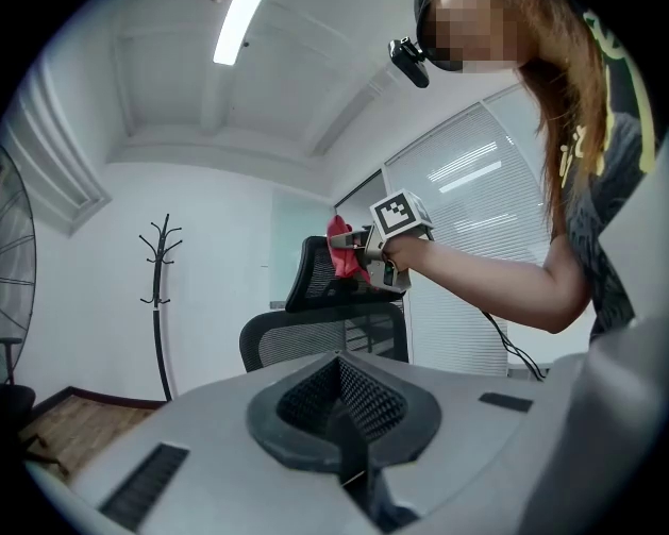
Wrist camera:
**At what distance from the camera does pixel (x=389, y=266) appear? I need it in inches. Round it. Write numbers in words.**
ten inches

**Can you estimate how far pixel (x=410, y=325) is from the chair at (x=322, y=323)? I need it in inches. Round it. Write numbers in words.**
forty-six inches

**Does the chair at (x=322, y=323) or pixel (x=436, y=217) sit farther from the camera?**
pixel (x=436, y=217)

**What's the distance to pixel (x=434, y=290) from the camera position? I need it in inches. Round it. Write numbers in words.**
forty-three inches

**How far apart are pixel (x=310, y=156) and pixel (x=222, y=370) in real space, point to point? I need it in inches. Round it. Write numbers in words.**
one hundred twenty-three inches

